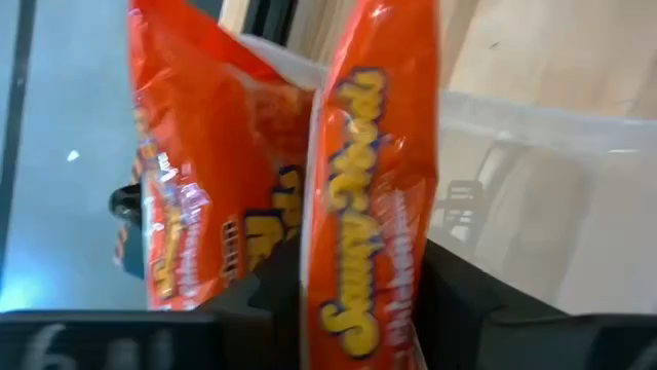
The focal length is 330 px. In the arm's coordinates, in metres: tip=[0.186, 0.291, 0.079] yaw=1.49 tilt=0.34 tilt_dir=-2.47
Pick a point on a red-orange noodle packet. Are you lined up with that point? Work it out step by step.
Red-orange noodle packet: pixel (371, 195)
Going straight down, the gripper lands at: (361, 245)
Offset right in the image ≈ 0.008 m
Offset up in the image ≈ 0.022 m
Image right, in the arm's axes = (cos(yaw), sin(yaw)) = (cos(1.49), sin(1.49)) = (0.081, 0.997)
Image up, in the arm's axes = (-sin(yaw), cos(yaw)) = (-0.997, 0.081)
Move = offset right × image right + offset up × image up = 0.008 × (0.081, 0.997) + 0.022 × (-0.997, 0.081) = (-0.021, 0.010) m
Goal = tip + move = (0.186, 0.291) + (-0.021, 0.010) = (0.165, 0.301) m
Length of the move = √((-0.021)² + 0.010²) = 0.023 m
Lined up (within 0.02 m)? 0.023 ≥ 0.02, so no
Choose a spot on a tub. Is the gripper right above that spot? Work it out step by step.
Tub: pixel (543, 176)
Going straight down, the gripper lands at: (361, 245)
Offset right in the image ≈ 0.083 m
Offset up in the image ≈ 0.018 m
Image right, in the arm's axes = (cos(yaw), sin(yaw)) = (cos(1.49), sin(1.49)) = (0.081, 0.997)
Image up, in the arm's axes = (-sin(yaw), cos(yaw)) = (-0.997, 0.081)
Move = offset right × image right + offset up × image up = 0.083 × (0.081, 0.997) + 0.018 × (-0.997, 0.081) = (-0.011, 0.084) m
Goal = tip + move = (0.186, 0.291) + (-0.011, 0.084) = (0.175, 0.375) m
Length of the move = √((-0.011)² + 0.084²) = 0.085 m
Lined up (within 0.02 m)? 0.085 ≥ 0.02, so no
